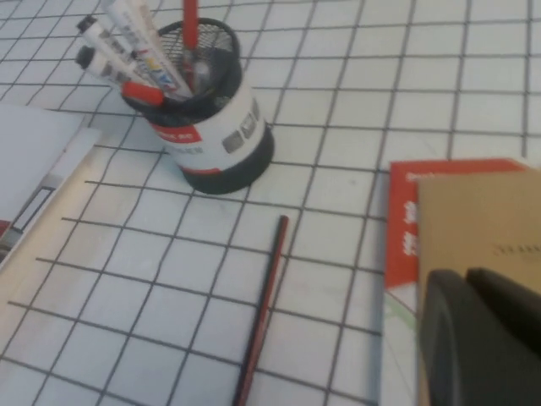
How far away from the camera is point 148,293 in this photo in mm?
390

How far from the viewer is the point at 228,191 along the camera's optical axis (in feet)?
1.409

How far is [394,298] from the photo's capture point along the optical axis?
12.53 inches

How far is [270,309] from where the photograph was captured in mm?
356

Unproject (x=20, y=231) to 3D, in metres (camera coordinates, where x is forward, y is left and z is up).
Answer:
(0.429, 0.202, -0.019)

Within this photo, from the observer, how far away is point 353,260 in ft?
1.185

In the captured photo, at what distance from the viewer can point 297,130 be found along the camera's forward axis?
454 mm

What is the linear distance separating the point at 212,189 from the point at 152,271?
0.082 meters

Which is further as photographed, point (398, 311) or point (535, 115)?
point (535, 115)

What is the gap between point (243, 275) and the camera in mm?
379

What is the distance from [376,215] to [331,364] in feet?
0.381

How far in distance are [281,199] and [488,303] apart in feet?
1.049

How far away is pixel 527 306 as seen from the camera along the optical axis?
0.095 m

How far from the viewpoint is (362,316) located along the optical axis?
335mm

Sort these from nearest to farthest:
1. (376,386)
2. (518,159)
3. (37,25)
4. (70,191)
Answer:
(376,386)
(518,159)
(70,191)
(37,25)

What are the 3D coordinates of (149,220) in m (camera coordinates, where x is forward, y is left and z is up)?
(0.434, 0.097, -0.010)

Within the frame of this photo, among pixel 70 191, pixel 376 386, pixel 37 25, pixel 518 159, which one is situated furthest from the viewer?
pixel 37 25

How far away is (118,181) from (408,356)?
30.2cm

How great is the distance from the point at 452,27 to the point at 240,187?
0.803 feet

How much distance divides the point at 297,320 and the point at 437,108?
0.211 metres

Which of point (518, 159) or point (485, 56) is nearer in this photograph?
point (518, 159)

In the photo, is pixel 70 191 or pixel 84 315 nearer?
pixel 84 315

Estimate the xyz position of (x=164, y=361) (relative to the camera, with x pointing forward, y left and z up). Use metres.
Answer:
(0.353, 0.068, -0.105)
